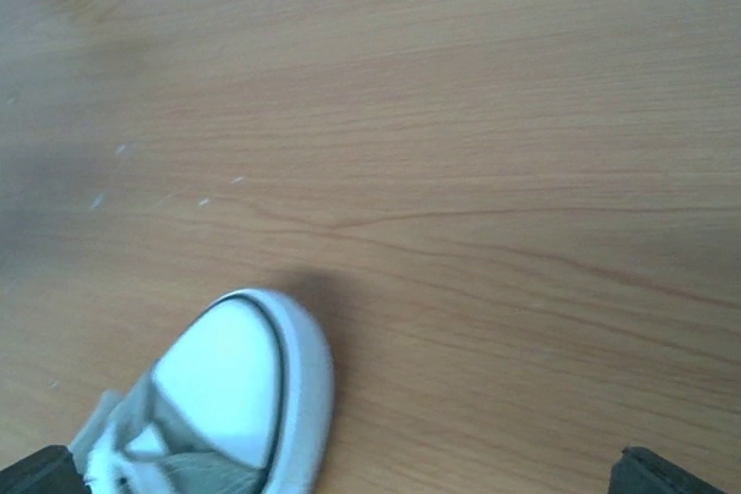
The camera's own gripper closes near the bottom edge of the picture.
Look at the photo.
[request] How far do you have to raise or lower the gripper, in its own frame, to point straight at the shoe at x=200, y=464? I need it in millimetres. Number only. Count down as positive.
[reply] 74
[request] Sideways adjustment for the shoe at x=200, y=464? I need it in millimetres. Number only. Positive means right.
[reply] -51
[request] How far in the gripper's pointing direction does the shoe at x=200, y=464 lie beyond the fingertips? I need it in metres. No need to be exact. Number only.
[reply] 0.08
